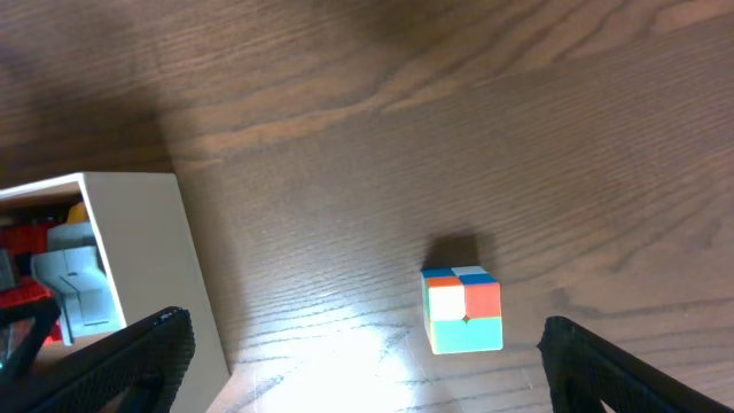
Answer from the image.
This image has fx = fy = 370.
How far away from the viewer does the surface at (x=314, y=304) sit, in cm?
Roughly 32 cm.
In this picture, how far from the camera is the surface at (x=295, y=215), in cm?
Roughly 31 cm.
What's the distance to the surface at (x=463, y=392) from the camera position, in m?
Roughly 0.32 m.
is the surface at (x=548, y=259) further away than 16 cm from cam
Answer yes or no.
Yes.
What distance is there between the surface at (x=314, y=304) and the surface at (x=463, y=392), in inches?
Roughly 6 in.
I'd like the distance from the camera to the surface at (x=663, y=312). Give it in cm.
Roughly 31 cm.
